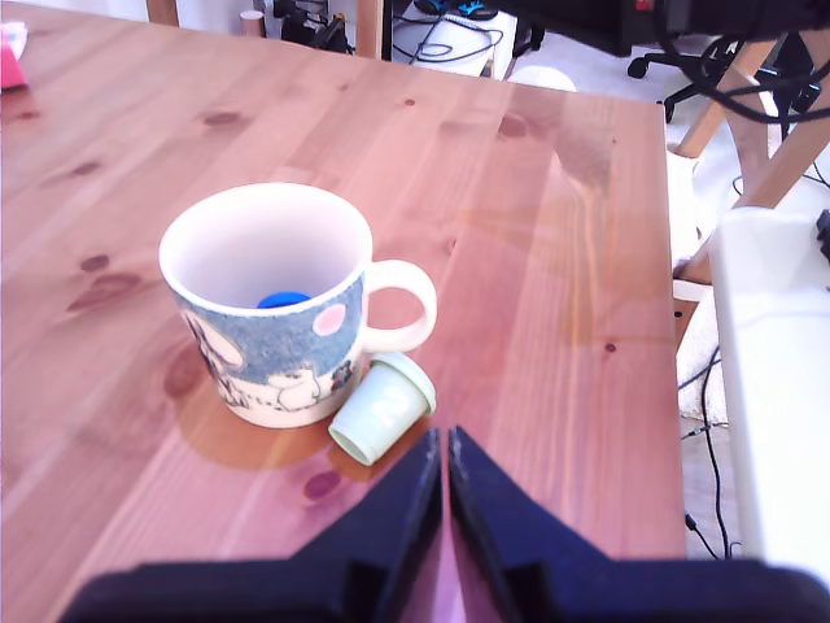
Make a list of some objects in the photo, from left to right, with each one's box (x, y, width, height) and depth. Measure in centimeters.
1. white blue mug: [160, 183, 277, 245]; 29.2 cm
2. blue coffee capsule: [257, 292, 53, 17]; 26.8 cm

